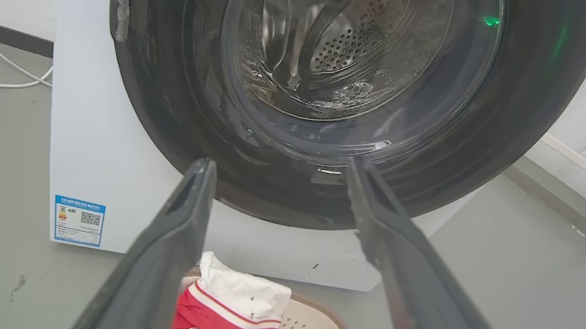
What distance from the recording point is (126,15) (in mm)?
298

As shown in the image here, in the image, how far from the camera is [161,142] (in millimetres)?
399

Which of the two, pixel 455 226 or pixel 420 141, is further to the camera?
pixel 455 226

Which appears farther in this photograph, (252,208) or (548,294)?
(548,294)

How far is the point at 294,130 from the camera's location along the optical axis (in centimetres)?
47.9

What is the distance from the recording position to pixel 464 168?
1.508 feet

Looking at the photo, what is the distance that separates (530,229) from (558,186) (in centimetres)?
32.5

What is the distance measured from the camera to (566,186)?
58.58 inches

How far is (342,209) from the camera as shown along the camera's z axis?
498mm

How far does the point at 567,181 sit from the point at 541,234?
13.14 inches

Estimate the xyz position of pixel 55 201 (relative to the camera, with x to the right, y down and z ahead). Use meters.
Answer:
(-0.354, 0.055, 0.493)

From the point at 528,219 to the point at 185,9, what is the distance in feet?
5.106

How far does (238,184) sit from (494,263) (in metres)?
0.978

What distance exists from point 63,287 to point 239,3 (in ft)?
1.700

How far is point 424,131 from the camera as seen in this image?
45.6 cm

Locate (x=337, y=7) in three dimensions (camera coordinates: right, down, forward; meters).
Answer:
(0.054, -0.191, 0.400)

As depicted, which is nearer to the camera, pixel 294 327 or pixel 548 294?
pixel 294 327

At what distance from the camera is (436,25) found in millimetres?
402

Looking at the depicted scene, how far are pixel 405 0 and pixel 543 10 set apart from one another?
0.142m

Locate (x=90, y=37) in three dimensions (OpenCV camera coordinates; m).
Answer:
(-0.211, -0.133, 0.337)

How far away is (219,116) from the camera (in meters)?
0.409

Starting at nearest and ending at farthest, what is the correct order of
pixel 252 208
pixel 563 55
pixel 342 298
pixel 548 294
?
pixel 563 55, pixel 252 208, pixel 342 298, pixel 548 294

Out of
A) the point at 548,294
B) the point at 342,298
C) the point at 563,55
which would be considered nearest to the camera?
the point at 563,55
